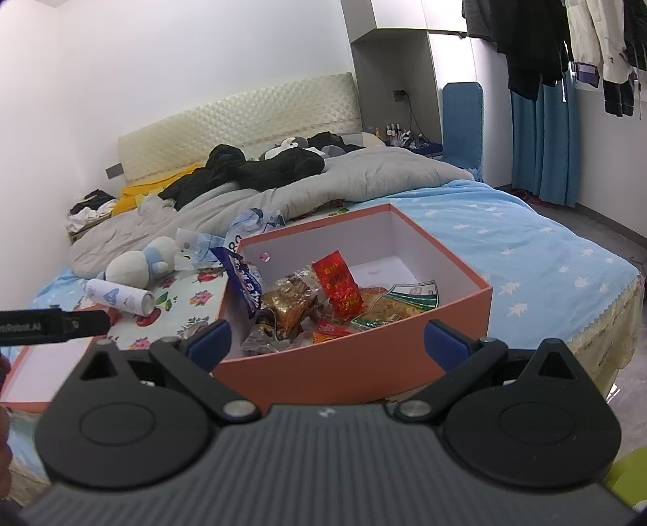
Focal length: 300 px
Question: Camera distance of the orange cardboard box at (364, 368)?
Answer: I'd estimate 28 cm.

Question: Next, the distance between the spot at (334, 83) and the orange cardboard box at (364, 368).
Answer: I'd say 209 cm.

Question: In this picture, how far from the camera is the spot at (174, 76)?
Answer: Estimated at 170 cm.

Question: Which of the spot at (334, 83) or the spot at (232, 159) is the shorter distance from the camera?
Answer: The closer one is the spot at (232, 159).

